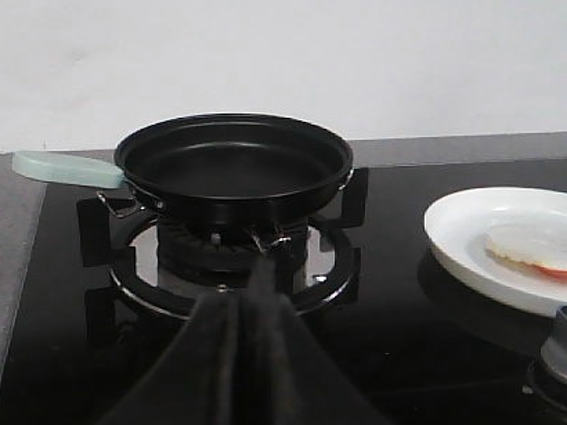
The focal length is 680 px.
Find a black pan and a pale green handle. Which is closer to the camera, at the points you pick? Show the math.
Black pan: at (216, 169), depth ≈ 52.6 cm
Pale green handle: at (53, 168), depth ≈ 37.5 cm
Comparison: 37.5 < 52.6
Closer to the camera: pale green handle
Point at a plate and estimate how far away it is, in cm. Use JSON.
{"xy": [459, 218], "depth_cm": 55.6}
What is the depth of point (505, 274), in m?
0.486
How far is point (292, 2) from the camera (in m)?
0.708
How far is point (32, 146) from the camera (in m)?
0.720
